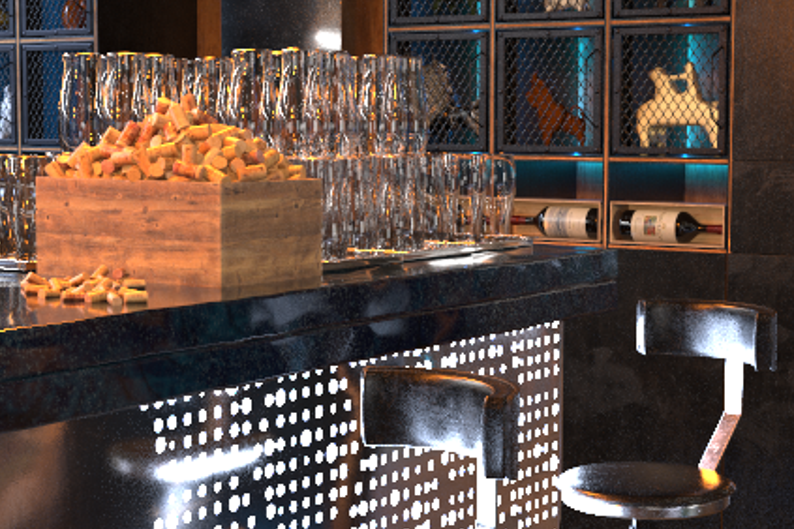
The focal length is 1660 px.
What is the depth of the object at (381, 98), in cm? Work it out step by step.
Endpoints: (386, 54), (385, 154)
Real span ≈ 20.9 cm
Span in the image = sqrt((386 - 385)^2 + (154 - 54)^2) = 100 px
Depth = focal length * real span / span in the image = 1660 * 20.9 / 100 = 346.9 cm
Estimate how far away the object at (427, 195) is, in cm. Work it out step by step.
Endpoints: (429, 154), (435, 248)
Real span ≈ 20.0 cm
Span in the image = sqrt((435 - 429)^2 + (248 - 154)^2) = 94 px
Depth = focal length * real span / span in the image = 1660 * 20.0 / 94 = 353.2 cm
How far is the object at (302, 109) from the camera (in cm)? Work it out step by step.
Endpoints: (300, 49), (300, 158)
Real span ≈ 21.1 cm
Span in the image = 158 - 49 = 109 px
Depth = focal length * real span / span in the image = 1660 * 21.1 / 109 = 321.3 cm
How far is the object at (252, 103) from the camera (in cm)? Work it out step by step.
Endpoints: (267, 49), (267, 142)
Real span ≈ 18.3 cm
Span in the image = 142 - 49 = 93 px
Depth = focal length * real span / span in the image = 1660 * 18.3 / 93 = 326.6 cm
